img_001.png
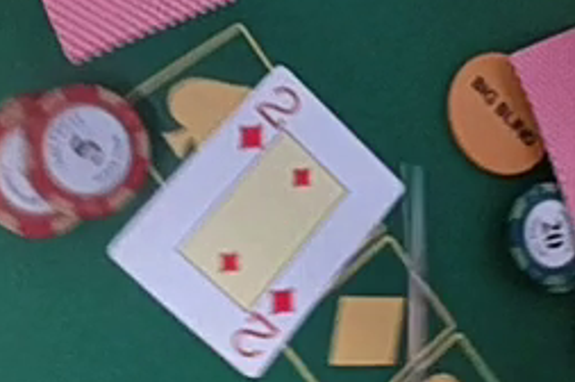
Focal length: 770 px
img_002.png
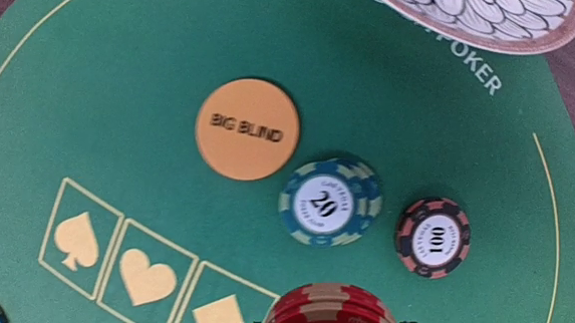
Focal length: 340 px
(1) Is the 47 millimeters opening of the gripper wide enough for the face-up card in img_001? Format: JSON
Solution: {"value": false}
